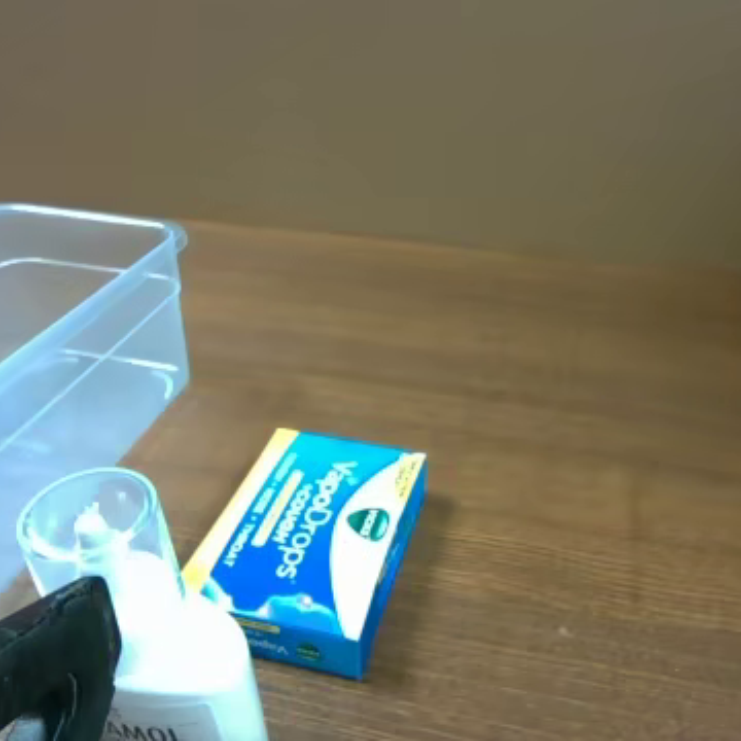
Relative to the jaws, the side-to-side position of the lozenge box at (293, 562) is 7 centimeters to the left.
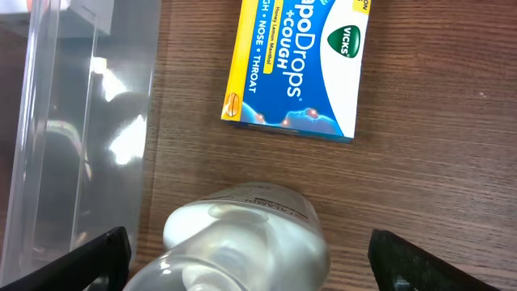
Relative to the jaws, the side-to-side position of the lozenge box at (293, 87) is 2 centimeters to the right.
